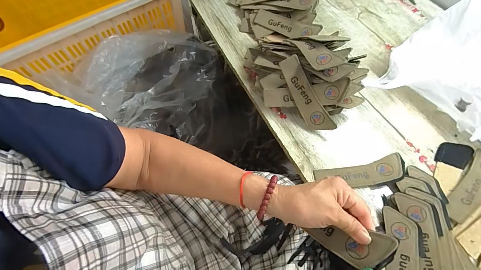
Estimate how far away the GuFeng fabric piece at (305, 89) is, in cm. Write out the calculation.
Opposite edges: (284, 59), (324, 130)
Physical span ≈ 15.2 cm
Span in the image = √((324 - 284)² + (130 - 59)²) = 81 px
Focal length ≈ 230 px
Distance from the camera = focal length · physical span / span in the image = 230 · 15.2 / 81 = 43.2 cm
